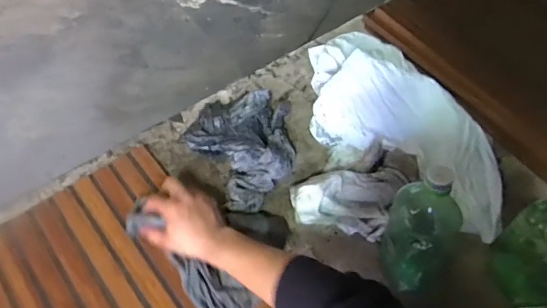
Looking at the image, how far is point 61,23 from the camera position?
2071 mm

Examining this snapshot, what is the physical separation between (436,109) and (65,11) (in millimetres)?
2019

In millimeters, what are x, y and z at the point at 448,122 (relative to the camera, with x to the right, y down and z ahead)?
(274, -50, 668)

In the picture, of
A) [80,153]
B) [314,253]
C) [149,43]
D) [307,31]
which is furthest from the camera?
[307,31]

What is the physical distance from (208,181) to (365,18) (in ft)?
1.494

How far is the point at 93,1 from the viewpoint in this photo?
87.89 inches

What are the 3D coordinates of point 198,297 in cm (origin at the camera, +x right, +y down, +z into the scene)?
(-9.5, 18.3, 55.2)

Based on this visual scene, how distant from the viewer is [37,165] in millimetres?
1762

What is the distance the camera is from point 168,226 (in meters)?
0.563

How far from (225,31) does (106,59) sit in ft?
1.842

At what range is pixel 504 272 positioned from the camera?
0.642 meters

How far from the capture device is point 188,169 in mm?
696

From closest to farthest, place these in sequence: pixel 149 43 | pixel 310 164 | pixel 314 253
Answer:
pixel 314 253
pixel 310 164
pixel 149 43

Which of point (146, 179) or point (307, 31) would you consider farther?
point (307, 31)

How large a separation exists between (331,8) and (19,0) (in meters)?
1.557

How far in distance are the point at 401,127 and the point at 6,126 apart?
1.723 metres

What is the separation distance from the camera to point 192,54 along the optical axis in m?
2.033

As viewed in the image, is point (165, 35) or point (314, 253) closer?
point (314, 253)

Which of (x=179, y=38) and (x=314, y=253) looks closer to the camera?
(x=314, y=253)

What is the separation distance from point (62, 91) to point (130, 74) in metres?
0.290

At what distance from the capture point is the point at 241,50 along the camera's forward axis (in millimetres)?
2058

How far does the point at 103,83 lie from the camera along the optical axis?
191.1 cm

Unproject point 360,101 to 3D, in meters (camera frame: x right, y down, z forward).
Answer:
(0.145, -0.088, 0.718)
